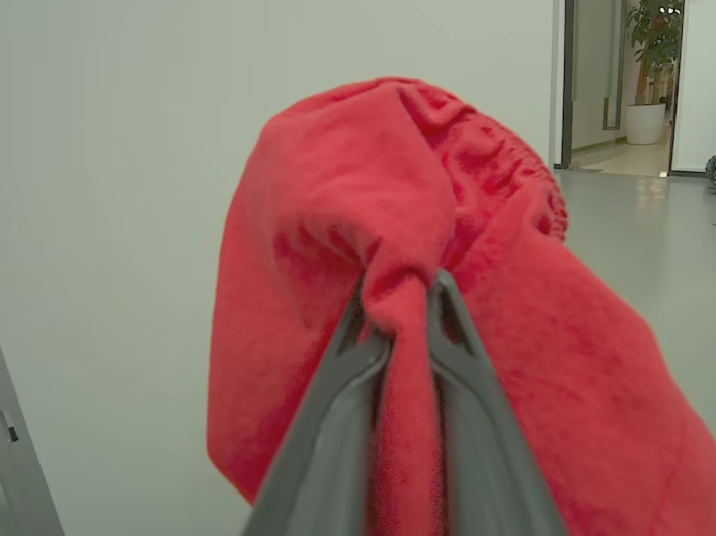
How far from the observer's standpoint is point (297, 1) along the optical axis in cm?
55.6

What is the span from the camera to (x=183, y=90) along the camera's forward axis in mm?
498

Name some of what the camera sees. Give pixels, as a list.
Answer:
- garment [560, 368]

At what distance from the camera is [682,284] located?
1.953 meters

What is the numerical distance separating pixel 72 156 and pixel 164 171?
0.267 feet

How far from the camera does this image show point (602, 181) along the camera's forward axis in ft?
12.349

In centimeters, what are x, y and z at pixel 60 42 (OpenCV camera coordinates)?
(-25.5, -19.4, 42.6)

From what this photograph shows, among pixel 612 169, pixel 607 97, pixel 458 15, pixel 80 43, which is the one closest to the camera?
pixel 80 43

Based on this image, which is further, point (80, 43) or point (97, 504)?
point (97, 504)

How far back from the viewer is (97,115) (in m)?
0.456

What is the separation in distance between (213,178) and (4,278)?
0.209m

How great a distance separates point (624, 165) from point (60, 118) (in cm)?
447.8

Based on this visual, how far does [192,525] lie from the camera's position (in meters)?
0.607

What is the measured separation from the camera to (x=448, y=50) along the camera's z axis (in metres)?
0.730

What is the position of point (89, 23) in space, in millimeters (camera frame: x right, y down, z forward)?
(-237, -217, 437)

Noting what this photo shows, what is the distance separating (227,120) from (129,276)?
0.625 feet

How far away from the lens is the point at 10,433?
463 millimetres

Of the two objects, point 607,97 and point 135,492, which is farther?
point 607,97
